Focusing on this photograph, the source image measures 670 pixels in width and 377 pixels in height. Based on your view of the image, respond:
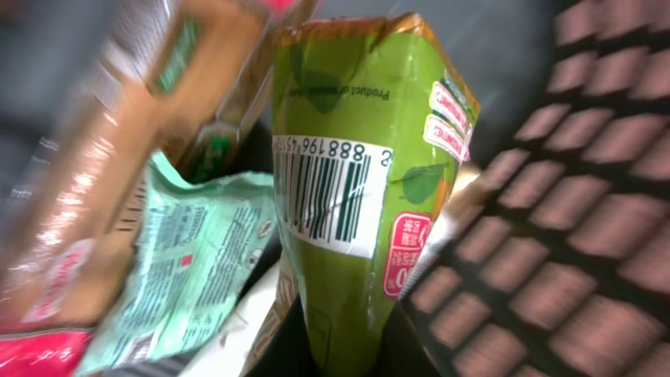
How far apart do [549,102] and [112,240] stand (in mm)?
235

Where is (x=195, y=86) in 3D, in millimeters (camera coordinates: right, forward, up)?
(-59, 141, 43)

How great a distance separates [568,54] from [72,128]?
239 millimetres

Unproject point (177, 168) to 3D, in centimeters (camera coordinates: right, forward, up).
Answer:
(-7.4, 15.6, 1.0)

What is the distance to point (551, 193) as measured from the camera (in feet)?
0.534

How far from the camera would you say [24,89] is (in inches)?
6.20

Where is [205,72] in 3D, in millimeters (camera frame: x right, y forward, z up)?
(-54, 140, 48)

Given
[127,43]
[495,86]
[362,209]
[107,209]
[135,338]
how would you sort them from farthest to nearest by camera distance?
[495,86] → [135,338] → [107,209] → [127,43] → [362,209]

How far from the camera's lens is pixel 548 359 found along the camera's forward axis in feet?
0.422

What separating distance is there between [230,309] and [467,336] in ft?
0.428

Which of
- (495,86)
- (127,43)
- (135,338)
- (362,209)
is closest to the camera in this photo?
(362,209)

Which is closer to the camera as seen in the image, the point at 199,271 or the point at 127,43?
the point at 127,43

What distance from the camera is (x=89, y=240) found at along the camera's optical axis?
0.488ft

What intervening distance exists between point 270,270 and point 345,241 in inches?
5.93

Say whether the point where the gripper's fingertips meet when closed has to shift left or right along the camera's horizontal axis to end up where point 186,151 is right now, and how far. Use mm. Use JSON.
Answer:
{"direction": "left", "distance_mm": 68}

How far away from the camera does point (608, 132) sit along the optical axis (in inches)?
6.02

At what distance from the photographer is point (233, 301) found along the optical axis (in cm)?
19.8

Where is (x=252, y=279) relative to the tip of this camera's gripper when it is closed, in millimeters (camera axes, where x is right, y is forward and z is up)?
(-50, 110, -20)

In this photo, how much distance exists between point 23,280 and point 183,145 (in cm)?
9.1

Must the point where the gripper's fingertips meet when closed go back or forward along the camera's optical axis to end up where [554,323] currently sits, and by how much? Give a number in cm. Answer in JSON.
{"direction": "forward", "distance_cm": 3.8}

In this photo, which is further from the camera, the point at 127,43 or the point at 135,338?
the point at 135,338

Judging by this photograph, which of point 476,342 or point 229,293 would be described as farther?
point 229,293

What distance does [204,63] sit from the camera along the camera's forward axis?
5.42 inches

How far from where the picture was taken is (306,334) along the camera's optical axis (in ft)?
0.209

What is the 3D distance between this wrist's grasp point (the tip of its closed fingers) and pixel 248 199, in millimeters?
96

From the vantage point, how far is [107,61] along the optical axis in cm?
12.6
